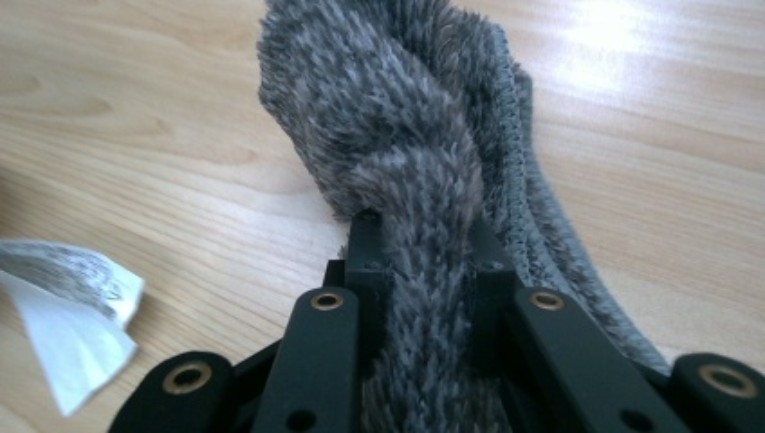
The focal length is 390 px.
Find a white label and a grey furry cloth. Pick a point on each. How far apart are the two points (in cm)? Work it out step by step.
White label: pixel (62, 305), depth ~ 13.9 cm
Grey furry cloth: pixel (397, 116), depth ~ 7.8 cm
Offset in the image plane ~ 12.9 cm
Depth offset = 13.9 - 7.8 = 6.1 cm
Distance = sqrt(offset in the image plane**2 + depth offset**2) = sqrt(12.9**2 + 6.1**2) = 14.3 cm
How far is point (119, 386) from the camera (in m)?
0.125
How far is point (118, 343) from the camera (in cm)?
13.1
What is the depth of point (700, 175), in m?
0.136
